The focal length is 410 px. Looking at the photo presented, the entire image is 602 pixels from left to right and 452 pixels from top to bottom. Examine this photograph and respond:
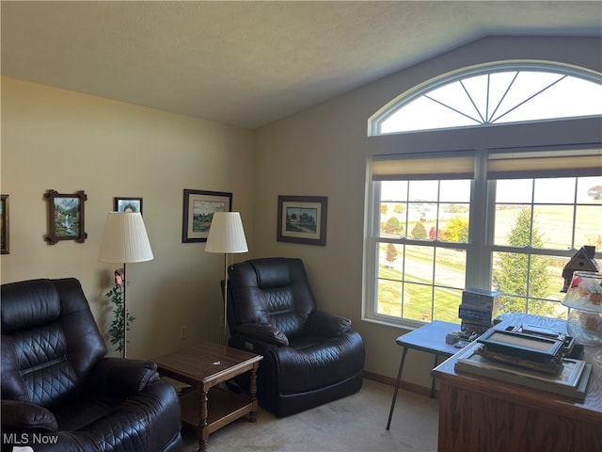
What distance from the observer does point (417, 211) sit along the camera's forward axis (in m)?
3.59

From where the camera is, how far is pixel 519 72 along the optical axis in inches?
124

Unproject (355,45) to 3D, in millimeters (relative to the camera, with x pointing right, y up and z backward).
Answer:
(384, 1280, -2924)

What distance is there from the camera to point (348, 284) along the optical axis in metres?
3.88

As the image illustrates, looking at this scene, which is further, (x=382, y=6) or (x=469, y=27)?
(x=469, y=27)

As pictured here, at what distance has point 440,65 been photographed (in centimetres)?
339

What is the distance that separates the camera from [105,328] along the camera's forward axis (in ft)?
10.6

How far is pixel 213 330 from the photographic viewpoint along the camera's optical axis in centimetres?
412

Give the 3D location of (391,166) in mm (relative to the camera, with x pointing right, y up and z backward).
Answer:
(800, 526, -3625)

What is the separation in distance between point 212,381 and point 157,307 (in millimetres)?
1246

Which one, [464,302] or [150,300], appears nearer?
[464,302]

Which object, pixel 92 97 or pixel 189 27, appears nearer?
pixel 189 27

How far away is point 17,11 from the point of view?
6.72 feet

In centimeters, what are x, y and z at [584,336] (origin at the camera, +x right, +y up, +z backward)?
(113, -44, -163)

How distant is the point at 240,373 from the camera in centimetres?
283

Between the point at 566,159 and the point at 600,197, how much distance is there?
34cm

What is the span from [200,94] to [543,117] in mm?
2632

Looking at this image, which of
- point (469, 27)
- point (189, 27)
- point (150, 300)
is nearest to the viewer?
point (189, 27)

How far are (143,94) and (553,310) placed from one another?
11.4 ft

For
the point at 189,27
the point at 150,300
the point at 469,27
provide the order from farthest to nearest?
the point at 150,300, the point at 469,27, the point at 189,27

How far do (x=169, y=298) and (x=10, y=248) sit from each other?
1.34m

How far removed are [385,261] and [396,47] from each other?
1.80 meters

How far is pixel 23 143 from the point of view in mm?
2691
